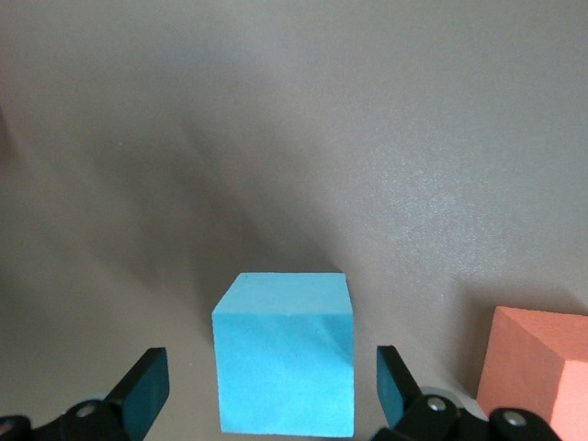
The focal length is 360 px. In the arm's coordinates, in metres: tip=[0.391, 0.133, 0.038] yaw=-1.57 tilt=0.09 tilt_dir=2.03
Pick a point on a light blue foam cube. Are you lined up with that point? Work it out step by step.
Light blue foam cube: at (285, 353)
Where the gripper would land: (272, 351)
Gap right in the image: about 0.007 m
Gap up in the image: about 0.007 m
Image right, in the arm's axes = (cos(yaw), sin(yaw)) = (cos(-1.57), sin(-1.57)) = (0.001, -1.000)
Image up, in the arm's axes = (-sin(yaw), cos(yaw)) = (1.000, 0.001)
Move = gap right * image right + gap up * image up = 0.007 * (0.001, -1.000) + 0.007 * (1.000, 0.001) = (0.007, -0.007) m
Target = tip + move = (0.391, 0.133) + (0.007, -0.007) = (0.398, 0.126) m
Distance to move = sqrt(0.007^2 + (-0.007)^2) = 0.010 m
Lined up (within 0.02 m)? 0.010 < 0.02, so yes
